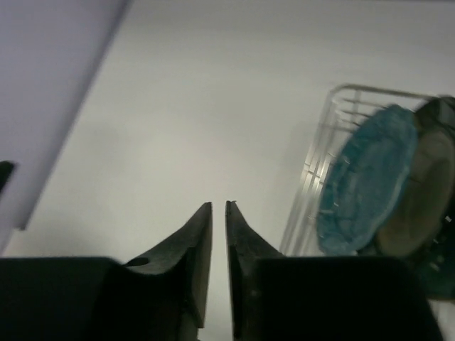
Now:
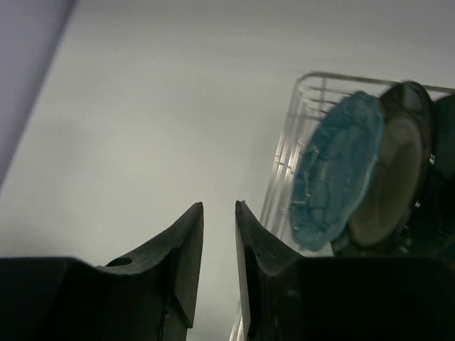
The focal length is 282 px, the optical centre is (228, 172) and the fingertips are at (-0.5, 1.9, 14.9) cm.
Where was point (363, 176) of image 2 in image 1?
[392, 188]
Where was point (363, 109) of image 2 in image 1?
[397, 123]
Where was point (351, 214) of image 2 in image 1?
[379, 226]
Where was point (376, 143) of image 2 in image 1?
[408, 156]
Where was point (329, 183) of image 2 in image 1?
[358, 194]
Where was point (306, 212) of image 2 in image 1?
[334, 221]
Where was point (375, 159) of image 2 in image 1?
[406, 171]
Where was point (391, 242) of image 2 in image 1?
[419, 255]
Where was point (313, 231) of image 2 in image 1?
[340, 240]
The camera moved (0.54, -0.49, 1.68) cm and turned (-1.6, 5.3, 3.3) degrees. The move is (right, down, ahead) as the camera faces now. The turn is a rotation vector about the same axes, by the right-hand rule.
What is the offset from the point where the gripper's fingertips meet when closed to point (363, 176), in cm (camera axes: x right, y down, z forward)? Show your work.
Match in image 1: (392, 188)
Lens distortion: small
Without the rotation = (392, 188) rotated by (1.6, -5.3, -3.3) degrees = (359, 171)
Disparity in y = 171 - 176 = -5 px, too small to triangulate
Depth by eye ≈ 27.2 cm
Right of the camera = (x - centre x) · depth / focal length = (363 - 228) · 27.2 / 282 = 13.0 cm
Down from the camera = (y - centre y) · depth / focal length = (176 - 172) · 27.2 / 282 = 0.4 cm
From the fingertips = (right, down, depth) - fingertips = (13.0, 0.4, 27.2) - (-0.5, 1.9, 14.9) = (13.5, -1.5, 12.3) cm
Between the fingers? no
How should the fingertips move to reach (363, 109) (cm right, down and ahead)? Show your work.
Match in image 1: (397, 123)
Lens distortion: small
Without the rotation = (397, 123) rotated by (1.6, -5.3, -3.3) degrees = (361, 109)
Disparity in x = 361 - 363 = -2 px, too small to triangulate
Depth by eye ≈ 30.5 cm
Right of the camera = (x - centre x) · depth / focal length = (363 - 228) · 30.5 / 282 = 14.6 cm
Down from the camera = (y - centre y) · depth / focal length = (109 - 172) · 30.5 / 282 = -6.8 cm
From the fingertips = (right, down, depth) - fingertips = (14.6, -6.8, 30.5) - (-0.5, 1.9, 14.9) = (15.1, -8.7, 15.6) cm
Between the fingers? no
